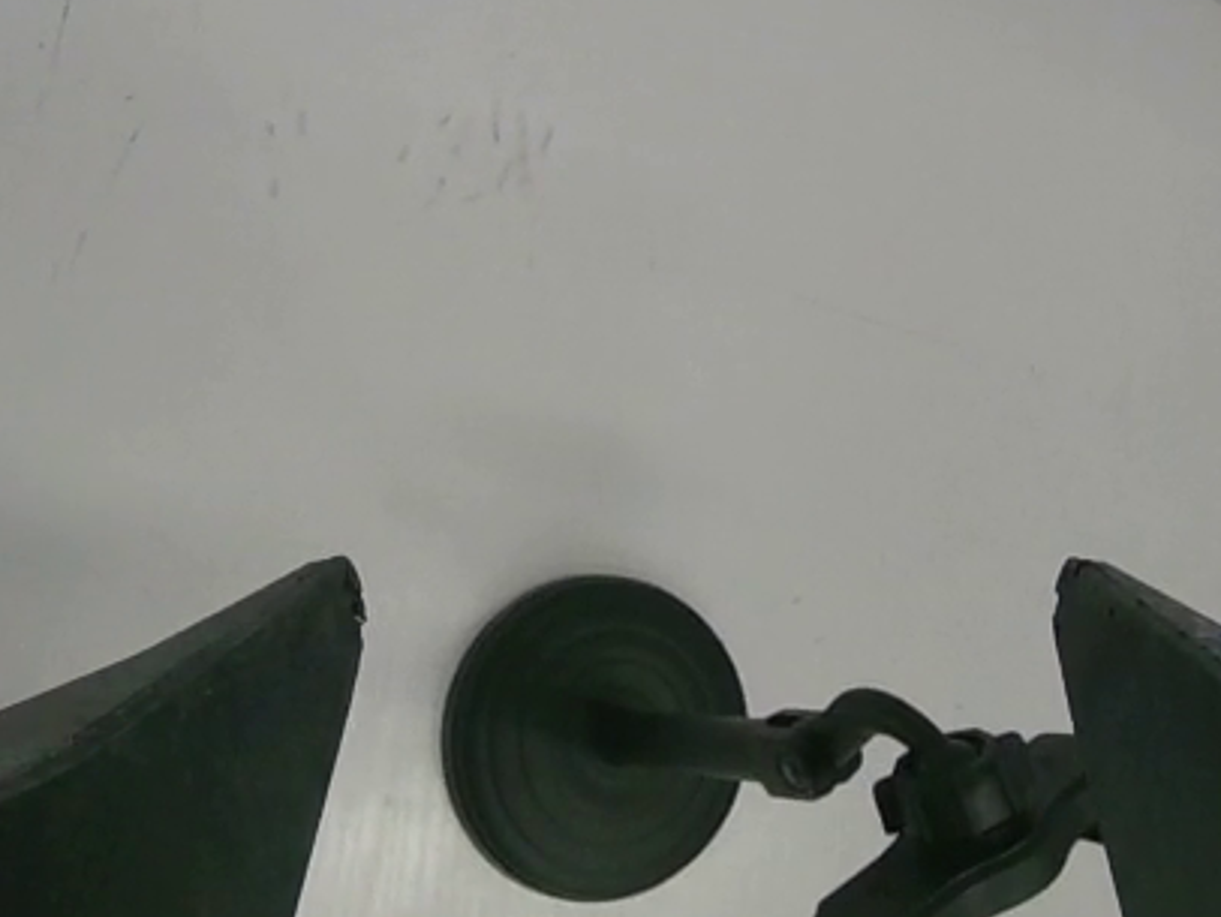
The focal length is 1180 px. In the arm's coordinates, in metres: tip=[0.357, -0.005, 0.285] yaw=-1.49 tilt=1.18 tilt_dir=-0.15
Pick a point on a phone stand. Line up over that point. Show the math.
Phone stand: pixel (744, 750)
Spot straight below the gripper: (308, 673)
Offset right in the picture ≈ 0.091 m
Offset up in the picture ≈ -0.023 m
Picture right, in the arm's axes = (cos(yaw), sin(yaw)) = (cos(-1.49), sin(-1.49)) = (0.081, -0.997)
Picture up, in the arm's axes = (-sin(yaw), cos(yaw)) = (0.997, 0.081)
Move = offset right × picture right + offset up × picture up = 0.091 × (0.081, -0.997) + (-0.023) × (0.997, 0.081) = (-0.016, -0.093) m
Target = tip + move = (0.357, -0.005) + (-0.016, -0.093) = (0.341, -0.098) m
Distance to move = √((-0.016)² + (-0.093)²) = 0.094 m
Lined up to begin with (within 0.02 m)? 0.094 ≥ 0.02, so no
